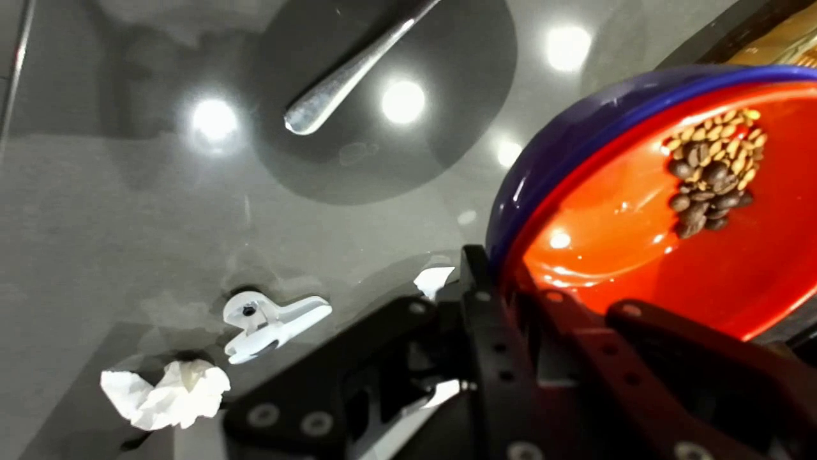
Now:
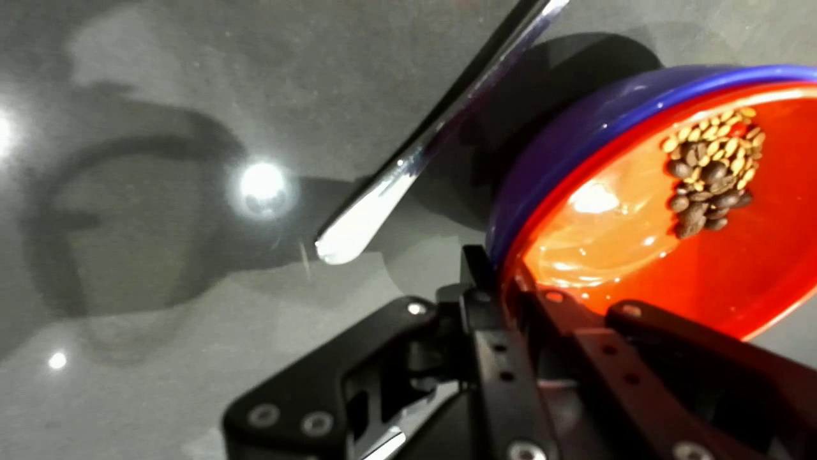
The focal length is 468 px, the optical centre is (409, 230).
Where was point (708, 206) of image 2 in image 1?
moved
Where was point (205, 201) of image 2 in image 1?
[211, 62]
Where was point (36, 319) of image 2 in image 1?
[67, 132]
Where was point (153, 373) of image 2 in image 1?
[143, 202]
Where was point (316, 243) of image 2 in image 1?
[285, 115]
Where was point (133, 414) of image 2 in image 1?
[120, 238]
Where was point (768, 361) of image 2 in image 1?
on the gripper
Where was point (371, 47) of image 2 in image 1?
out of view
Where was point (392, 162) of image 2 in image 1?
[351, 61]
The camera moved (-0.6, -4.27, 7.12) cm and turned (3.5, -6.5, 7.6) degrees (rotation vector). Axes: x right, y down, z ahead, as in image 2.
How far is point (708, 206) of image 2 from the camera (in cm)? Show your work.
Match in image 1: it moved, so can't triangulate
Estimated depth ~ 19.1 cm
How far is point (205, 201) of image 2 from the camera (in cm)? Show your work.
Match in image 1: (211, 62)
Lens distortion: small
Corrected for the turn = (211, 62) rotated by (-3.5, 6.5, -7.6) degrees = (257, 122)
Shift in y = 122 - 201 = -79 px
Pixels from centre = 122 - 230 = -108 px
Depth = (focal length * move down - pixels from centre * move ahead) / shift = (468 * (-4.27) - (-108) * 7.12) / (-79) = (-1998.36 - (-768.96)) / (-79) = -1229.4 / (-79) = 15.6 cm
